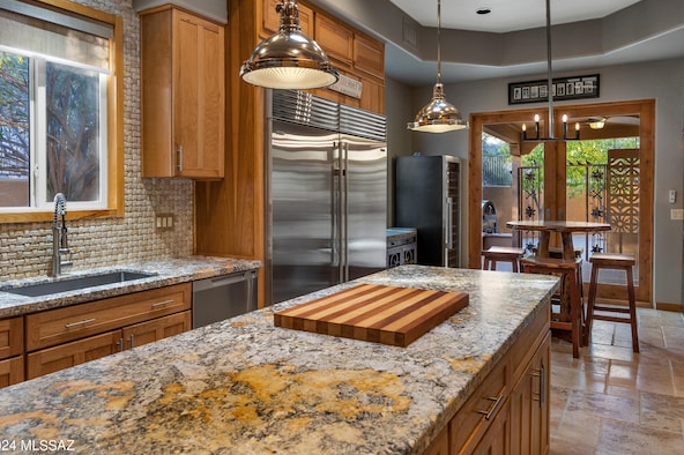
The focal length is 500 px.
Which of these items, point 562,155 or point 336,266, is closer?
point 336,266

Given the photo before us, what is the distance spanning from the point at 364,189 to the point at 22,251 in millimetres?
2543

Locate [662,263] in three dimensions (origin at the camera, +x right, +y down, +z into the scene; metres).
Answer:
(3.55, 0.40, 5.54)

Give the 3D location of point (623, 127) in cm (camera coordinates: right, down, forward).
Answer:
(329, -117, 584)

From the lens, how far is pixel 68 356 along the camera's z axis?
224 centimetres

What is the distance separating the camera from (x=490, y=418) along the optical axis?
4.65 feet

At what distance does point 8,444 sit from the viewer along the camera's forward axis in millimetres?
866

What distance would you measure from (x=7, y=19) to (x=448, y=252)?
4776mm

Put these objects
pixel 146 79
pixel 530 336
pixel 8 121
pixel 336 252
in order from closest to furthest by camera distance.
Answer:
pixel 530 336 → pixel 8 121 → pixel 146 79 → pixel 336 252

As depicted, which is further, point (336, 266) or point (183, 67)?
point (336, 266)

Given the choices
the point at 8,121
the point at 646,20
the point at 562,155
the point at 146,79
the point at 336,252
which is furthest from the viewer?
the point at 562,155

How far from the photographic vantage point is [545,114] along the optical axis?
6.23 metres

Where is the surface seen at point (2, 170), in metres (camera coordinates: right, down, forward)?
(-1.82, -0.31, 2.70)

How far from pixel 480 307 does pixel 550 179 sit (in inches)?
191

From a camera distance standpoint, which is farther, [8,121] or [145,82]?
[145,82]

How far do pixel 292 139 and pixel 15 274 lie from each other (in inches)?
71.9

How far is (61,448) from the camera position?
0.85m

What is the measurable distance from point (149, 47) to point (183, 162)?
2.57 ft

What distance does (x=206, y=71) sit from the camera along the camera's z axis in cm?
330

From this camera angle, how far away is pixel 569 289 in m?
4.39

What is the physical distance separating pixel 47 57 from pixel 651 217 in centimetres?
598

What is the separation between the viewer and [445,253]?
19.0ft

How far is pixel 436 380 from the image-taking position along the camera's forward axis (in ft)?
3.84
